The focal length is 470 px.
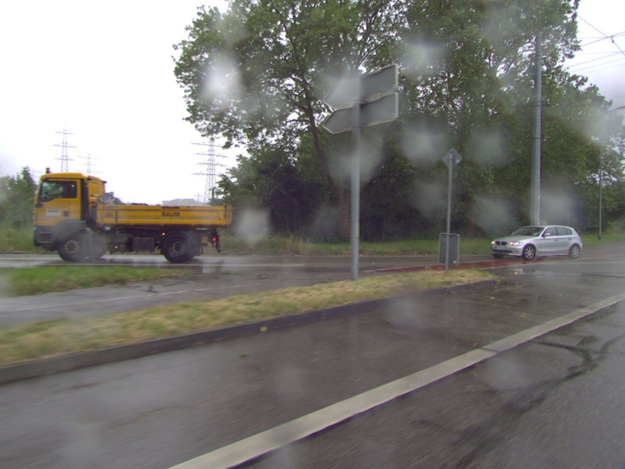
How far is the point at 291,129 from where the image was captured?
2675cm

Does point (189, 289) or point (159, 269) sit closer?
point (189, 289)

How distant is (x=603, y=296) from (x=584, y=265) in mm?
7470

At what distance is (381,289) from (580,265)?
10.9m

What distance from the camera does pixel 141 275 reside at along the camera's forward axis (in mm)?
11707

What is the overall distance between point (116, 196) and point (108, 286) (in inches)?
238

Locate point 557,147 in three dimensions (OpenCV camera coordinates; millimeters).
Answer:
(14948, -5175, 29904)

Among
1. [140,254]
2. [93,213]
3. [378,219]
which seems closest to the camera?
[93,213]

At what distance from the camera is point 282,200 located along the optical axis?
25603 mm

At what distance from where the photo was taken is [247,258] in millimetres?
17824

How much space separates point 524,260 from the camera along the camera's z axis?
62.0ft

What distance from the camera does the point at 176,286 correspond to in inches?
395

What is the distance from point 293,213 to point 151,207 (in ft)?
39.1

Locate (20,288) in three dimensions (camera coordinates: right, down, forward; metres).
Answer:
(-5.68, 1.02, 8.74)

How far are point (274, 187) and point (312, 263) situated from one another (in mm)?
9652

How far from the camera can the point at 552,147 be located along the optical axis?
92.7 ft

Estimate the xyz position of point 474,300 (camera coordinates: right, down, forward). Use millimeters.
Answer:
(2990, 1175, 9025)

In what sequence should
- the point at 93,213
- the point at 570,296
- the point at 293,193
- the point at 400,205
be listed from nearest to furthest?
the point at 570,296 → the point at 93,213 → the point at 293,193 → the point at 400,205

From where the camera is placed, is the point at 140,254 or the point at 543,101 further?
the point at 543,101

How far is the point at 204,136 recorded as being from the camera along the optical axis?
2199 centimetres

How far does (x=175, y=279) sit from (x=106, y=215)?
5.63 metres

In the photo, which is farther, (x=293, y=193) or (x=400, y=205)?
(x=400, y=205)

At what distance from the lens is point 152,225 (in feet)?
53.3
